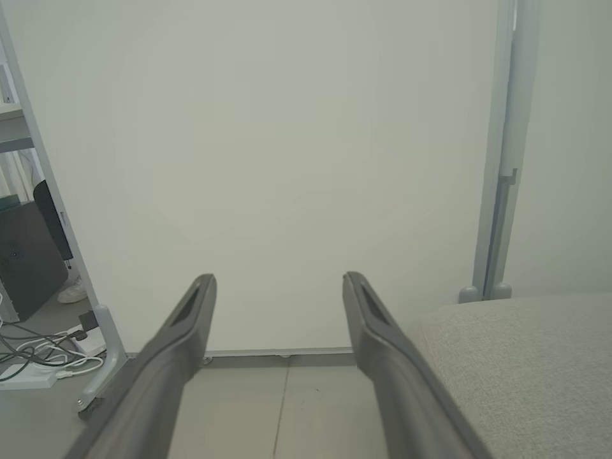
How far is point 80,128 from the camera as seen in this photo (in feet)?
2.097

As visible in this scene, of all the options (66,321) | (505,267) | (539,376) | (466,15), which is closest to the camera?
(539,376)

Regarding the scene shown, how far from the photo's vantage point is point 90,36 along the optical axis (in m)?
0.579

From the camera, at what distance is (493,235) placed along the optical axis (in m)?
0.739

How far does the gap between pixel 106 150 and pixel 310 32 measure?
0.501 m

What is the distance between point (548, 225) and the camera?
2.398 ft

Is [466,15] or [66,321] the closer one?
[466,15]

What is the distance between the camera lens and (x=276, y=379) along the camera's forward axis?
83.6 cm

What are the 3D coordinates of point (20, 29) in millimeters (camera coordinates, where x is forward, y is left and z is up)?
(568, 587, 417)

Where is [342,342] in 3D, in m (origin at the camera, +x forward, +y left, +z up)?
(0.829, -0.090, -0.294)

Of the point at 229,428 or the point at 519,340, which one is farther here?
the point at 229,428

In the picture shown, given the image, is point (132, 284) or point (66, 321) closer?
point (132, 284)

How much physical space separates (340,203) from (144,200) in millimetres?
451

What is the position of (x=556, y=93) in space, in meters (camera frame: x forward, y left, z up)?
(0.644, -0.486, 0.265)

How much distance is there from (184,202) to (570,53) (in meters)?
0.829

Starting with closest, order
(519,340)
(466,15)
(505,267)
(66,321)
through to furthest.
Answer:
1. (519,340)
2. (466,15)
3. (505,267)
4. (66,321)

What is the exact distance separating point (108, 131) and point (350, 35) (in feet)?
1.776

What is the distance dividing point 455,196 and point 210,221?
0.546m

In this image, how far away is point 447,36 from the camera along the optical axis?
1.997 feet

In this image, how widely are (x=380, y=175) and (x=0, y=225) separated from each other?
4.929ft

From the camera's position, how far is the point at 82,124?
63.7 centimetres

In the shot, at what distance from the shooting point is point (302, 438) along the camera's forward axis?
669mm

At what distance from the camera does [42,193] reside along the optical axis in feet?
3.954
